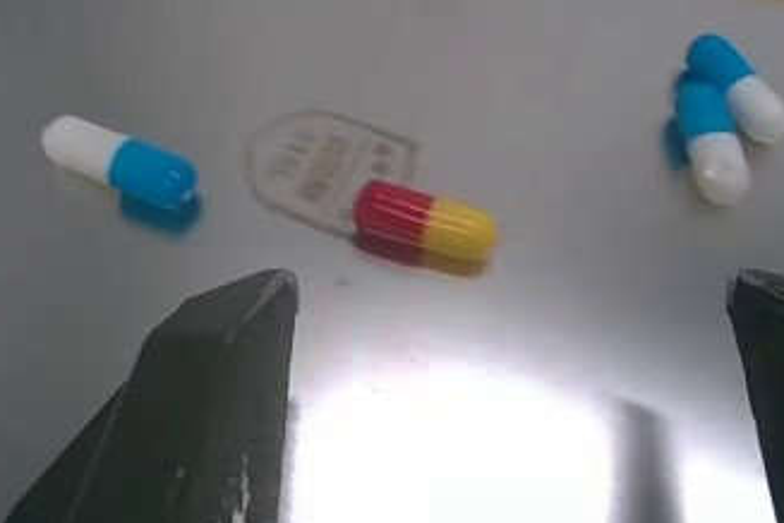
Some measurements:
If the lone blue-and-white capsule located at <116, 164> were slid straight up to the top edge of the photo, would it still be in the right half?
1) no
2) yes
1)
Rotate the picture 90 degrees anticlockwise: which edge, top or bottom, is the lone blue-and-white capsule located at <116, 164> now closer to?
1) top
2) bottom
2)
